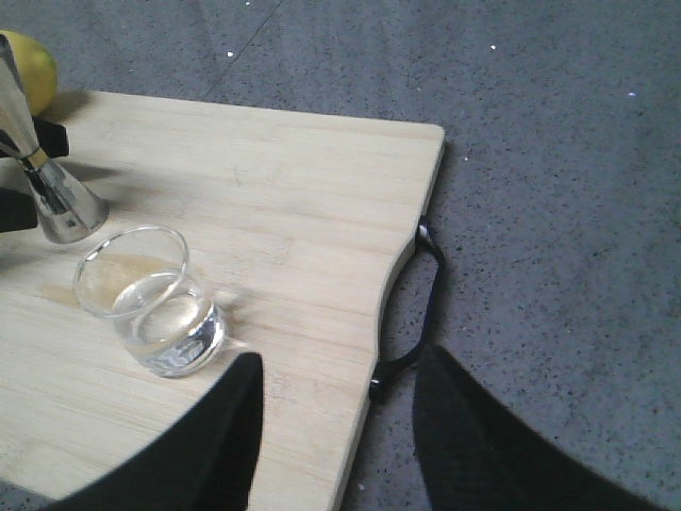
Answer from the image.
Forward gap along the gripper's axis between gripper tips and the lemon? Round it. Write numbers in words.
thirty centimetres
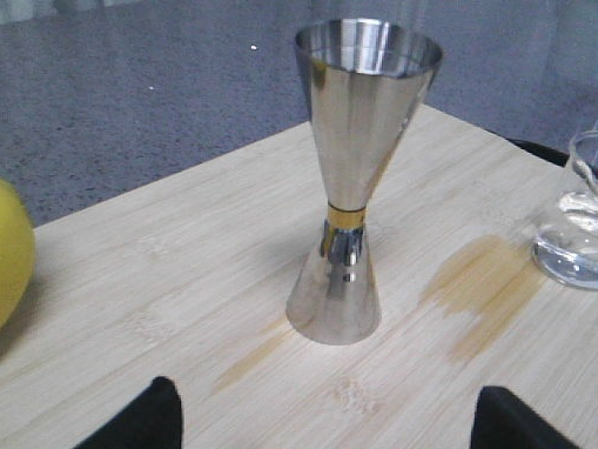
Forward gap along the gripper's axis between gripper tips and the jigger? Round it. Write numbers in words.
eight centimetres
